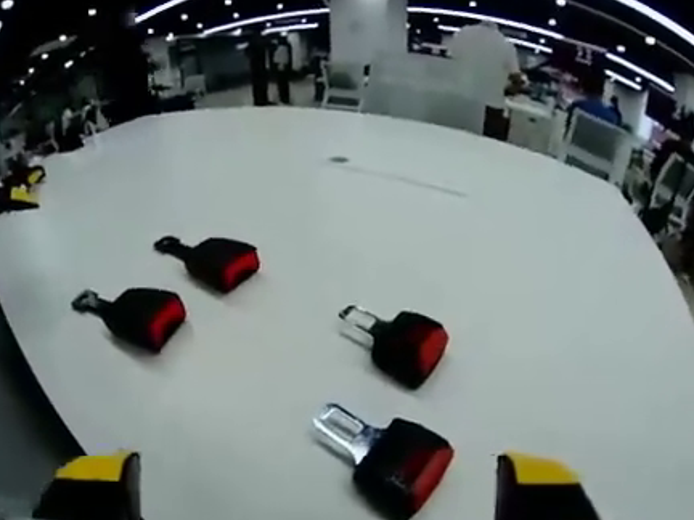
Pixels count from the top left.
Camera-to-spot at (412, 185) range?
Answer: About 22.0 in
What depth would a depth sensor at the camera report for the spot at (322, 366)?
Answer: About 9.6 in
depth of the spot at (150, 127)
Answer: About 45.3 in
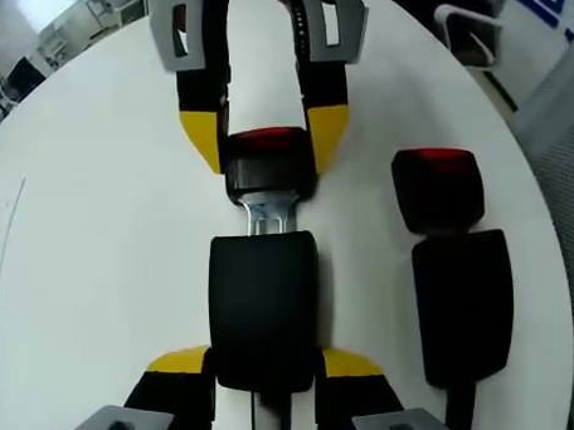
Camera-to-spot at (451, 392) range?
Answer: About 3.9 in
What depth would a depth sensor at the camera report for the spot at (49, 230)?
Answer: About 7.0 in
depth of the spot at (365, 115)
Answer: About 7.1 in
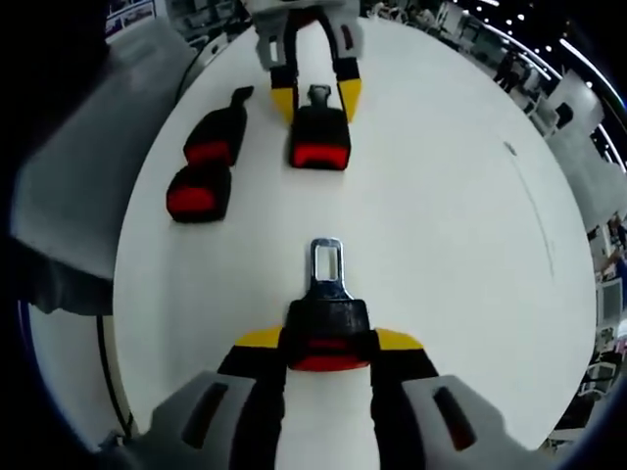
Camera-to-spot at (293, 192) range?
Answer: About 6.7 in
What depth would a depth sensor at the camera report for the spot at (316, 406)?
Answer: About 4.5 in
depth of the spot at (351, 83)
Answer: About 5.8 in
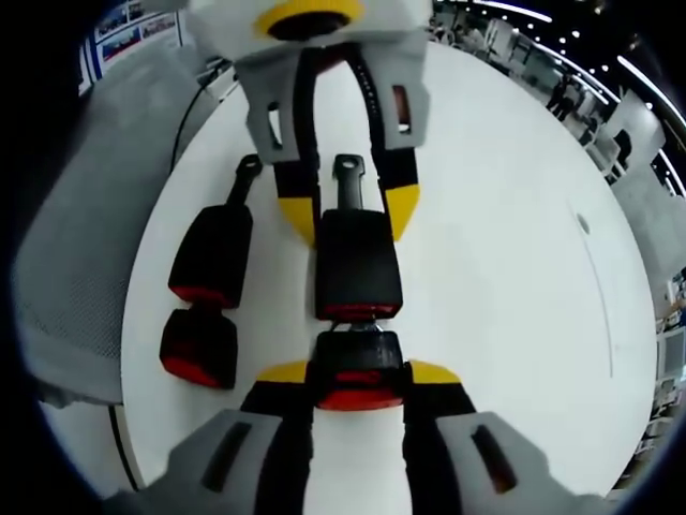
Camera-to-spot at (502, 382) range?
Answer: About 5.2 in
What depth would a depth sensor at the camera report for the spot at (428, 268)?
Answer: About 6.6 in
depth of the spot at (356, 393)
Answer: About 4.1 in
